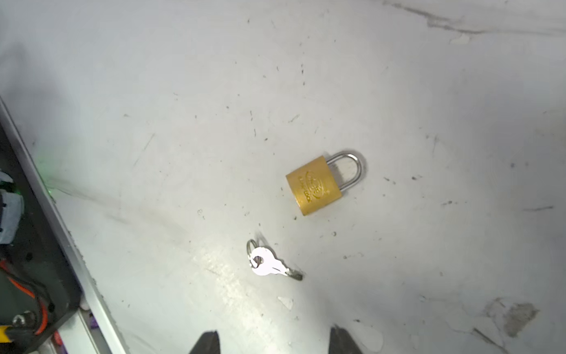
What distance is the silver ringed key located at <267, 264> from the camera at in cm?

16.1 cm

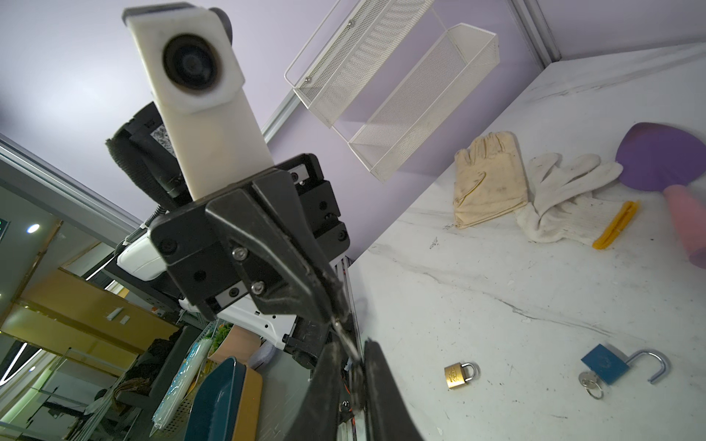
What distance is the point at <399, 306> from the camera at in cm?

49.4 cm

